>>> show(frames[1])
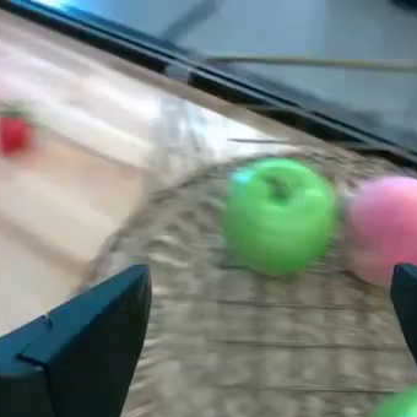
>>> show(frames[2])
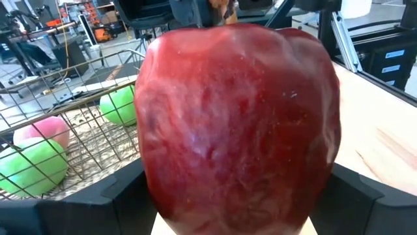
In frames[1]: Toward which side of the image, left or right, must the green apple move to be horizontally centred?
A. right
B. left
B. left
